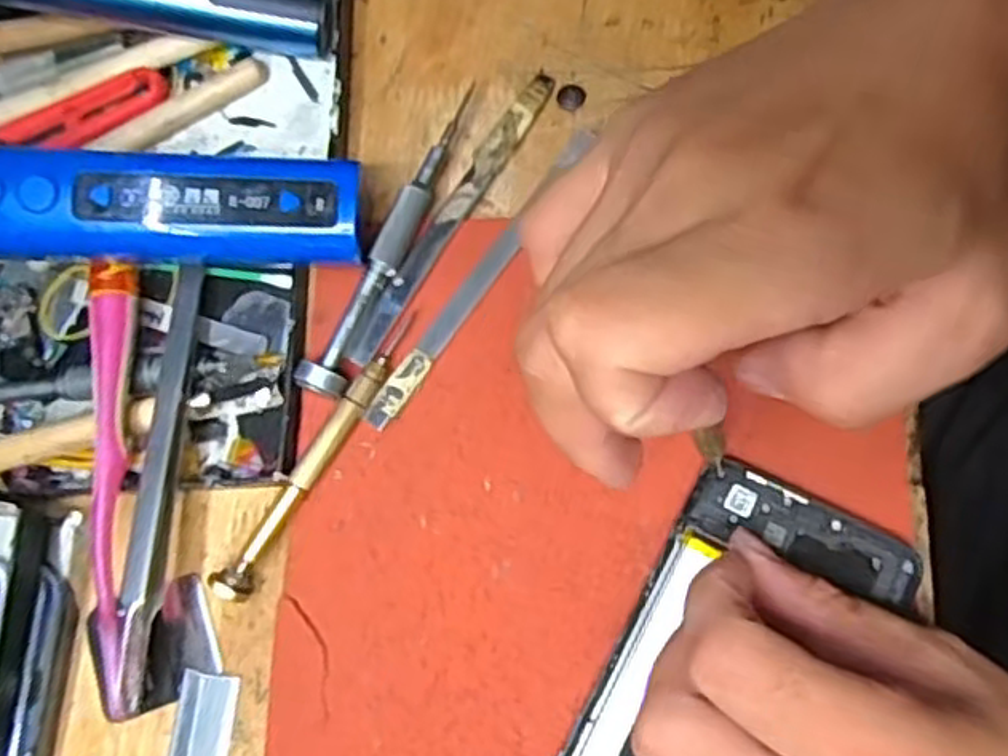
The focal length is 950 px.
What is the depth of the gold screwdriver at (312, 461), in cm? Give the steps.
Opposite edges: (391, 358), (220, 598)
Actual span across the view ≈ 10.0 cm
Span in pixels = √((391 - 220)² + (598 - 358)²) = 295 px
Depth = focal length · actual span / span in pixels = 950 · 10.0 / 295 = 32.2 cm
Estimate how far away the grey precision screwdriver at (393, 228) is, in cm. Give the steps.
Opposite edges: (473, 89), (301, 388)
Actual span across the view ≈ 12.4 cm
Span in pixels = √((473 - 301)² + (388 - 89)²) = 345 px
Depth = focal length · actual span / span in pixels = 950 · 12.4 / 345 = 34.1 cm
